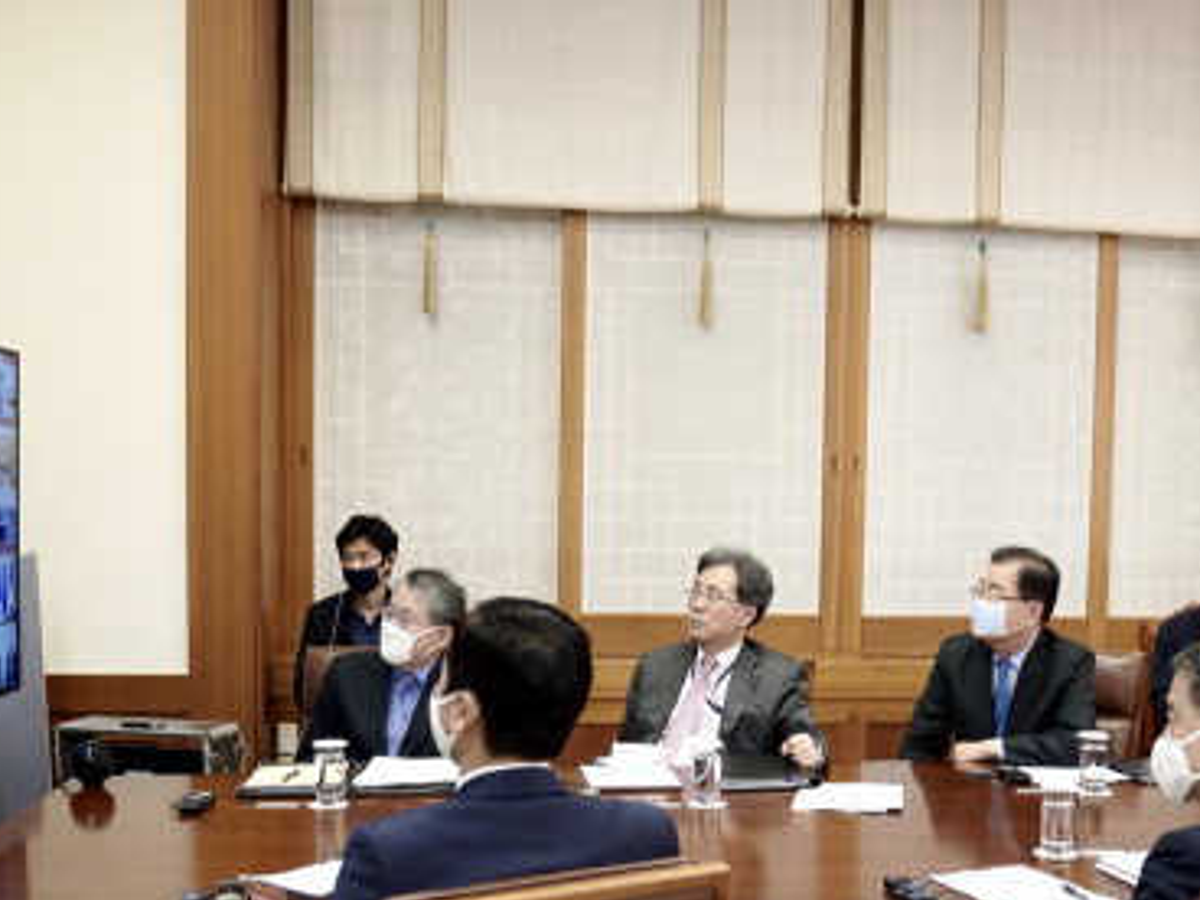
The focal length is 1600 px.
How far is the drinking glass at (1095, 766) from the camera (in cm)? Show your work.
Endpoints: (1093, 729), (1093, 795)
True size ~ 14.9 cm
Size in pixels = 795 - 729 = 66 px
Distance = focal length * true size / size in pixels = 1600 * 14.9 / 66 = 361.2 cm
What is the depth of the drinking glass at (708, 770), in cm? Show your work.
Endpoints: (706, 743), (705, 809)
True size ~ 13.9 cm
Size in pixels = sqrt((706 - 705)**2 + (809 - 743)**2) = 66 px
Distance = focal length * true size / size in pixels = 1600 * 13.9 / 66 = 337.0 cm
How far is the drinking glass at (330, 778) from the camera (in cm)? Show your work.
Endpoints: (331, 738), (329, 810)
True size ~ 14.9 cm
Size in pixels = sqrt((331 - 329)**2 + (810 - 738)**2) = 72 px
Distance = focal length * true size / size in pixels = 1600 * 14.9 / 72 = 331.1 cm
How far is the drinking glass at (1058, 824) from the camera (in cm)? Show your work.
Endpoints: (1060, 788), (1054, 861)
True size ~ 14.0 cm
Size in pixels = sqrt((1060 - 1054)**2 + (861 - 788)**2) = 73 px
Distance = focal length * true size / size in pixels = 1600 * 14.0 / 73 = 306.8 cm
